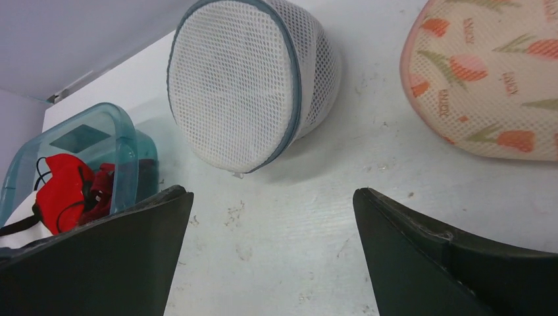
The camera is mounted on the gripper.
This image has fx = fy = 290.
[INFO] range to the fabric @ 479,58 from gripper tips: 20.8 cm
